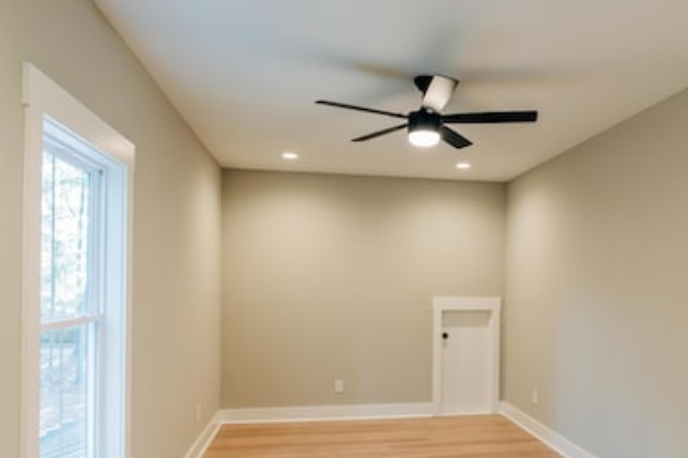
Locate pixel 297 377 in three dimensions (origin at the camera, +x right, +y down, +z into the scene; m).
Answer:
(-0.46, 1.56, 5.37)

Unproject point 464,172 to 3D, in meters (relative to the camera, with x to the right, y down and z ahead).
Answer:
(1.26, -0.56, 5.31)

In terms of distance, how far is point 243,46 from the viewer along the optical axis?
273 centimetres

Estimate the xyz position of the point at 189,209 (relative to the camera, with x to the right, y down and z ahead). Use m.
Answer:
(-1.13, -0.13, 4.10)

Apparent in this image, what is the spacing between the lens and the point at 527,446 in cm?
432

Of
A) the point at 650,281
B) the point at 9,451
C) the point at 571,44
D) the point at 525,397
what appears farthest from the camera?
the point at 525,397

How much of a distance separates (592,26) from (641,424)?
249 cm

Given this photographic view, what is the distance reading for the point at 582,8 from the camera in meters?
2.17

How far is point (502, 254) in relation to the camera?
5.64 meters

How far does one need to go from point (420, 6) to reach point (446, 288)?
3.75 m

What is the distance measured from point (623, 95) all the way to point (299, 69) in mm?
1932

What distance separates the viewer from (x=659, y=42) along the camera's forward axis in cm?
241

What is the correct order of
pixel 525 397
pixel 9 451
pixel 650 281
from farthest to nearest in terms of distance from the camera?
pixel 525 397, pixel 650 281, pixel 9 451

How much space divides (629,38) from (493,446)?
3451 millimetres

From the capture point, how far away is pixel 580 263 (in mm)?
4040

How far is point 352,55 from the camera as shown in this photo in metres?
2.75

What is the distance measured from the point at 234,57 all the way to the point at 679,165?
2.62m

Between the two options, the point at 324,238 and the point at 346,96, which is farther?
the point at 324,238

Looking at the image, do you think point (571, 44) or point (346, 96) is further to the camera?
point (346, 96)

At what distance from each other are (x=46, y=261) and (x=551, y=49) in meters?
2.42

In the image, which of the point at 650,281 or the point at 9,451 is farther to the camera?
the point at 650,281

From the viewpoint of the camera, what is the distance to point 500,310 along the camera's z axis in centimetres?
555

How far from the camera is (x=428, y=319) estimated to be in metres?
5.52
